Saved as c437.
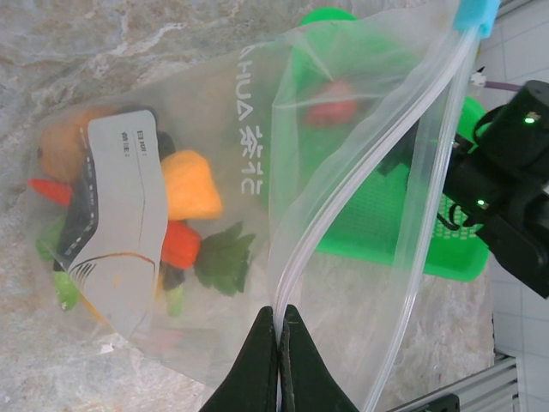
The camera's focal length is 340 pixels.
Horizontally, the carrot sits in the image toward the left.
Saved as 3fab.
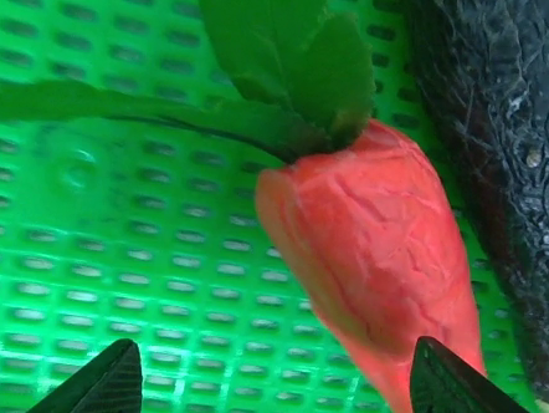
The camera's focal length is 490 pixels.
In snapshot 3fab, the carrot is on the right.
